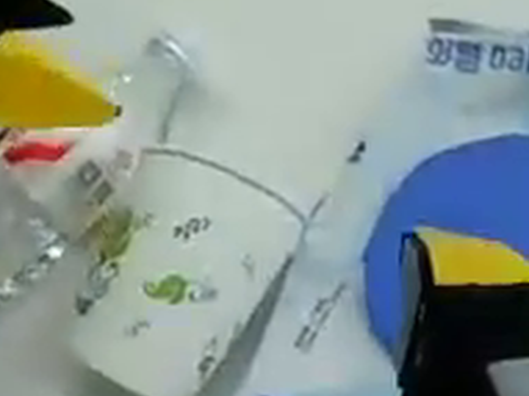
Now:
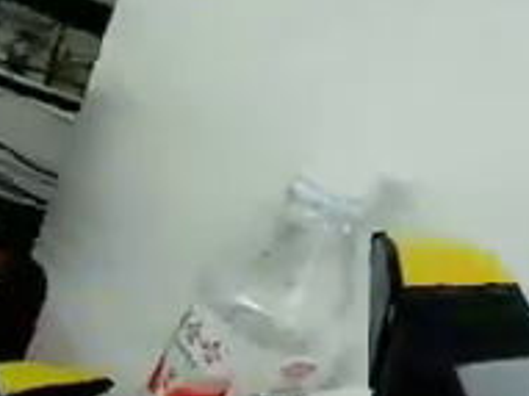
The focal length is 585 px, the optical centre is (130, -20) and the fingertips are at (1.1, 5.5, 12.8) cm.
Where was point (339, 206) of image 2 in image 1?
[186, 60]
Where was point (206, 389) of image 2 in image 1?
[55, 142]
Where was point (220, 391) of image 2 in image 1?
[68, 145]
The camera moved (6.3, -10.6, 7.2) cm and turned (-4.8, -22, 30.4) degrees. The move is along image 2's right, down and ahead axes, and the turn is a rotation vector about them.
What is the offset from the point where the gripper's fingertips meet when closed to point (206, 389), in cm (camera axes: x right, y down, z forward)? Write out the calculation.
In image 1: (55, 142)
Lens distortion: too large to triangulate
Depth by eye ~ 15.6 cm
Right of the camera ~ 2.5 cm
Down from the camera ~ 13.4 cm
Offset = (right, down, depth) - fingertips = (2.5, 13.4, 15.6) - (1.1, 5.5, 12.8) = (1.4, 7.9, 2.8) cm
If I closed now, would that point be between the fingertips? no
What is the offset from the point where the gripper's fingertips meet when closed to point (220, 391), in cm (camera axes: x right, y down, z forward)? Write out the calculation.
In image 1: (68, 145)
Lens distortion: too large to triangulate
Depth by eye ~ 15.3 cm
Right of the camera ~ 2.9 cm
Down from the camera ~ 13.3 cm
Offset = (right, down, depth) - fingertips = (2.9, 13.3, 15.3) - (1.1, 5.5, 12.8) = (1.8, 7.8, 2.5) cm
If I closed now, would that point be between the fingertips? no
